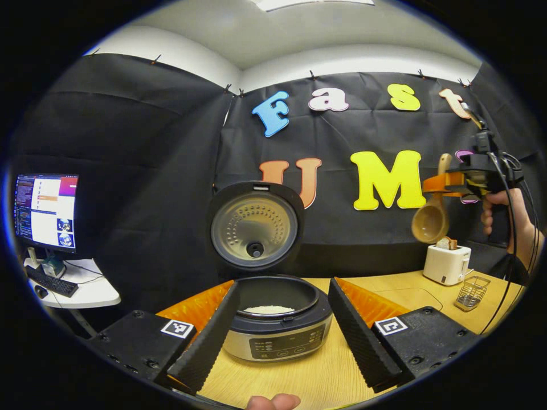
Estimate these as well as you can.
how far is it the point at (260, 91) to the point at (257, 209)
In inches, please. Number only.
44.7

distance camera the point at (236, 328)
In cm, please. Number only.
19.3

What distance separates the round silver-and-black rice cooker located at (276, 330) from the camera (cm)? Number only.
18.4

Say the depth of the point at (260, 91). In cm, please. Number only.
103.8

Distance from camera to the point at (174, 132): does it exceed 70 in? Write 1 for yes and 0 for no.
0

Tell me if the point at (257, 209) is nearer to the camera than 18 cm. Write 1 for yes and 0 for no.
0

